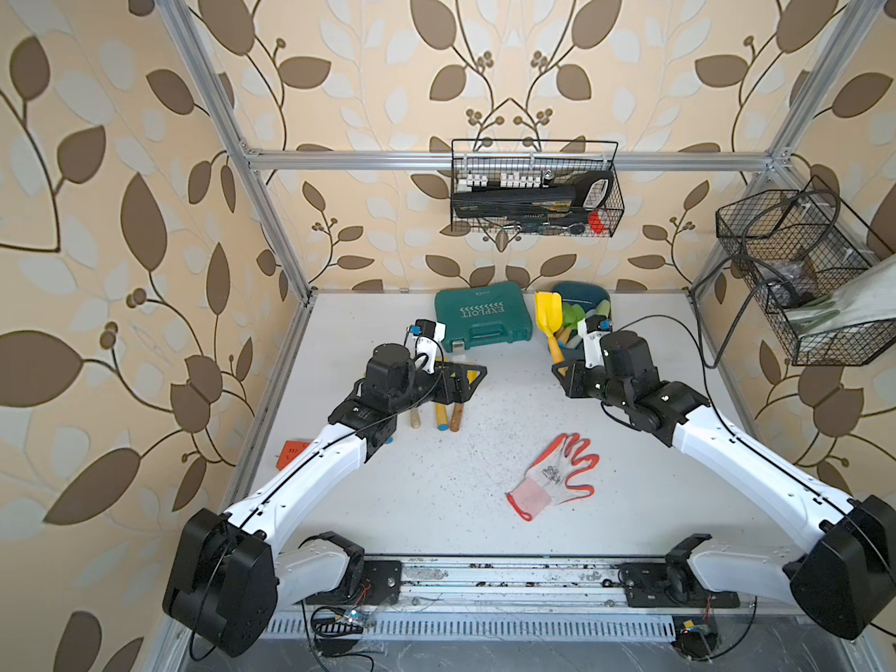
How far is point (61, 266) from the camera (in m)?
0.553
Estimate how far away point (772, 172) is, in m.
0.924
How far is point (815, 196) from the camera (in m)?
0.824
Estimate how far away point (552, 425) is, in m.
0.965
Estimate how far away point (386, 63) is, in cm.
80.2
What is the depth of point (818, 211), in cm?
78.5
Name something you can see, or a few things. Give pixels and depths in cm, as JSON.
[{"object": "red white work glove", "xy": [544, 485], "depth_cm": 86.1}]
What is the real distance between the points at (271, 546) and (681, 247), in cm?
115.4
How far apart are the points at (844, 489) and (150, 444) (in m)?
1.256
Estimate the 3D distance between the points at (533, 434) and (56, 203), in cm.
89.5
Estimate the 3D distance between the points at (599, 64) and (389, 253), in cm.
67.4
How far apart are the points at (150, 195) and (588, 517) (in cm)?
99.7
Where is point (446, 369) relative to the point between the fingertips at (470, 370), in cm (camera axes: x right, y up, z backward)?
-3.9, 1.0, 9.9
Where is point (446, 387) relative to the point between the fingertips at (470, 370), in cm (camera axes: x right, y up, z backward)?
-3.9, -2.0, 10.1
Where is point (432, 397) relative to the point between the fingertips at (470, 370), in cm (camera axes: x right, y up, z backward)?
-6.4, -3.9, 8.7
